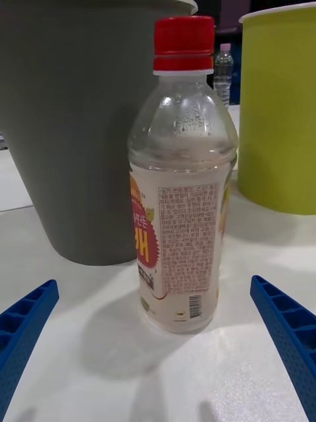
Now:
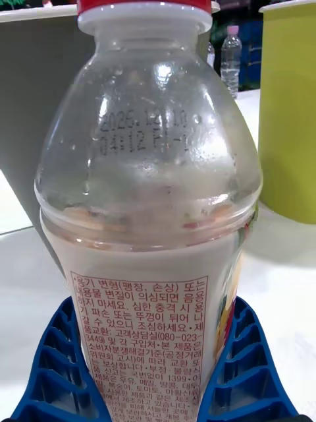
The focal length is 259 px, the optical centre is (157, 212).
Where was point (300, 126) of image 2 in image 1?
[272, 120]
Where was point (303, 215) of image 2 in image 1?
[277, 204]
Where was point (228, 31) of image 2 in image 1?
[221, 49]
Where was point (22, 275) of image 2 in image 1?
[13, 246]
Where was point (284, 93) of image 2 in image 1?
[259, 91]
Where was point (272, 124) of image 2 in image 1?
[249, 120]
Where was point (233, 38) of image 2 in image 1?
[225, 55]
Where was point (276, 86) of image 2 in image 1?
[252, 85]
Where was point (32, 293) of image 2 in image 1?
[22, 260]
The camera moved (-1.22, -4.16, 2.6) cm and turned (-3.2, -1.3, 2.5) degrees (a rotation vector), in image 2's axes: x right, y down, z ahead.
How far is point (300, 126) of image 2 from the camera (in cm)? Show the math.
Match in image 1: (272, 120)
Lens distortion: small
With the camera's turn undone = (272, 120) rotated by (3.2, 1.3, -2.5) degrees = (277, 97)
Shift in y = 97 - 126 = -29 px
Pixels from centre = 97 - 212 = -115 px
Depth = (focal length * move down - pixels from centre * move ahead) / shift = (259 * (-4.16) - (-115) * 2.6) / (-29) = (-1077.44 - (-299)) / (-29) = -778.44 / (-29) = 26.8 cm
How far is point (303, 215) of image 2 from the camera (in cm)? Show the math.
Match in image 1: (277, 204)
Lens distortion: small
With the camera's turn undone = (277, 204) rotated by (3.2, 1.3, -2.5) degrees = (284, 184)
Shift in y = 184 - 215 = -31 px
Pixels from centre = 184 - 212 = -28 px
Depth = (focal length * move down - pixels from centre * move ahead) / shift = (259 * (-4.16) - (-28) * 2.6) / (-31) = (-1077.44 - (-72.8)) / (-31) = -1004.64 / (-31) = 32.4 cm
